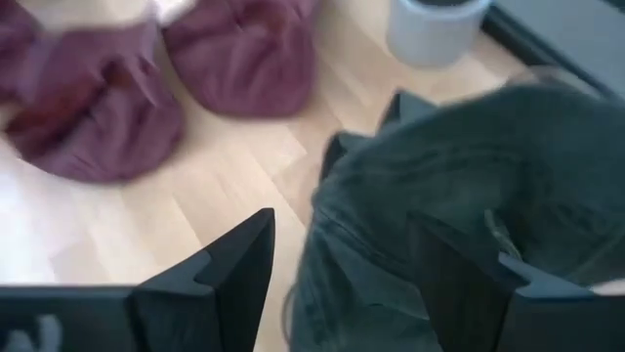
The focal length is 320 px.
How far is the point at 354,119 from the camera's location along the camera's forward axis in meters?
0.343

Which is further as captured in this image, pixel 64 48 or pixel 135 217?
pixel 64 48

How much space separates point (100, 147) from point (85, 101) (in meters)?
0.060

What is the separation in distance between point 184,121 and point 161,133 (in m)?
0.028

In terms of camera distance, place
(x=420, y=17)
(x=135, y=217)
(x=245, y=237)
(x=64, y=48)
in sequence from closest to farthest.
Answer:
(x=245, y=237) < (x=420, y=17) < (x=135, y=217) < (x=64, y=48)

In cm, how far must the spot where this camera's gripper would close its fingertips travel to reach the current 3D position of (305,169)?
22.4

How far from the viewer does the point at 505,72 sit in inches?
13.34

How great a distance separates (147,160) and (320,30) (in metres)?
0.255

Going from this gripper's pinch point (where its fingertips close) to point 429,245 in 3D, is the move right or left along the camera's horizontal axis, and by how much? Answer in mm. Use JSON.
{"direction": "right", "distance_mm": 24}

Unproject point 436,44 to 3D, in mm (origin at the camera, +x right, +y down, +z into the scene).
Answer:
(127, -134, 321)

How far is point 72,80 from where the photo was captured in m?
0.373

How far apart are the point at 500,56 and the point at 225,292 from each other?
0.394 m

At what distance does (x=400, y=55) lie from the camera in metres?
0.351

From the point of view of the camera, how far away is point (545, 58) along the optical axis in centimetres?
32.3

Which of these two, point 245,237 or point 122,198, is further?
point 122,198

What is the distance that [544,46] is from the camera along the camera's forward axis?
324mm

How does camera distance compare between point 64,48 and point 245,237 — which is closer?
point 245,237

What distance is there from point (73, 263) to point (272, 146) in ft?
0.792

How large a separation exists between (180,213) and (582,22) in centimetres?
47.1

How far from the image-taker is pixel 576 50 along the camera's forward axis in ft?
1.049

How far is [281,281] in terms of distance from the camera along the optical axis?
29.6cm

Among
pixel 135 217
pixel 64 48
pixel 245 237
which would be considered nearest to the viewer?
pixel 245 237

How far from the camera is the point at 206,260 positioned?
2.72 inches

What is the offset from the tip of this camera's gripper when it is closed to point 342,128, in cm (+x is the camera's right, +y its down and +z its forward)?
(2.2, -7.0, 23.2)

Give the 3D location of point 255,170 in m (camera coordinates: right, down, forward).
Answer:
(-0.060, -0.006, 0.339)

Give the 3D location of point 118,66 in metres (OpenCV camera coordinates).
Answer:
(-0.234, -0.133, 0.379)

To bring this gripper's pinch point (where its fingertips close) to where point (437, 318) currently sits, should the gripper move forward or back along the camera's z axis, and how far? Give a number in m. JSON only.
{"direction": "back", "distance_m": 0.019}
